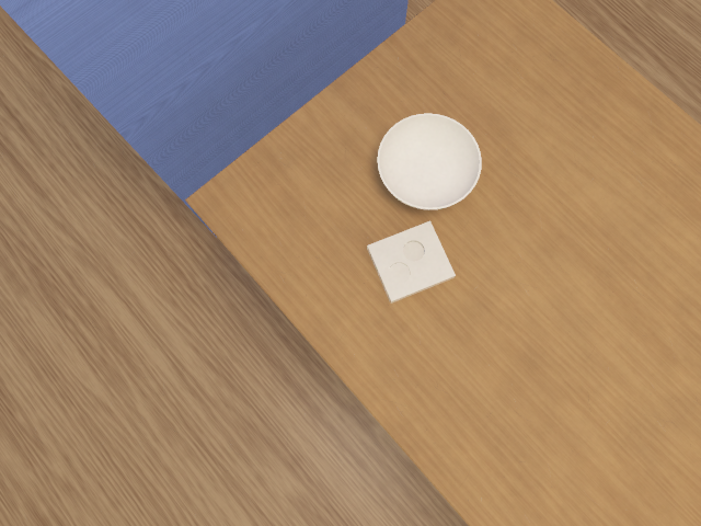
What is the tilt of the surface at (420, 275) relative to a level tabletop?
0°.
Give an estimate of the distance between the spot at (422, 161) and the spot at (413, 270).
182 millimeters.
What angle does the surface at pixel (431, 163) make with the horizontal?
0°.
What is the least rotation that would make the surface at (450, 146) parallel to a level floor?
41°.
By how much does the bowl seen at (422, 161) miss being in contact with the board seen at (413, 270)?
18 millimeters.
